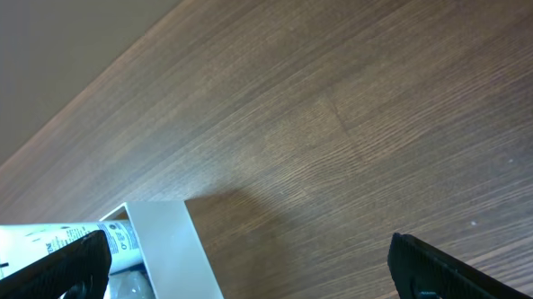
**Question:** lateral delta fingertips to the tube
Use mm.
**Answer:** left 197

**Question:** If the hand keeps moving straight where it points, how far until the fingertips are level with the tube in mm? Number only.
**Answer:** 106

